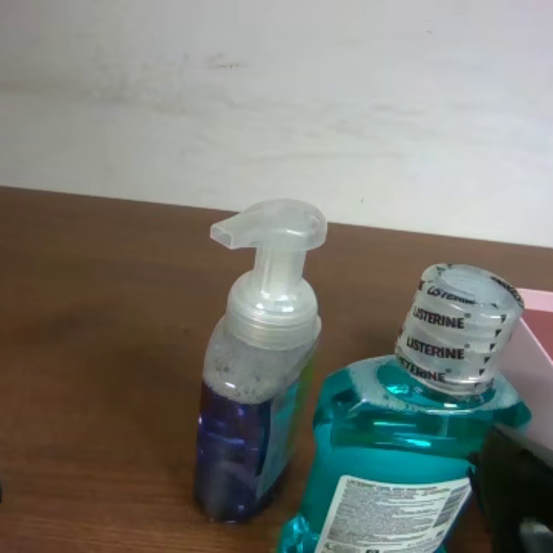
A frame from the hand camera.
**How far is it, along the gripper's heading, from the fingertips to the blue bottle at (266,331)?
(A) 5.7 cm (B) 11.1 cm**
B

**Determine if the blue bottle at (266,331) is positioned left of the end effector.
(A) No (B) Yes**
A

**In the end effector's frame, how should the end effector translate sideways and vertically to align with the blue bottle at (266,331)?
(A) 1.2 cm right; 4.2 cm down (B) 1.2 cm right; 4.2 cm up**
A

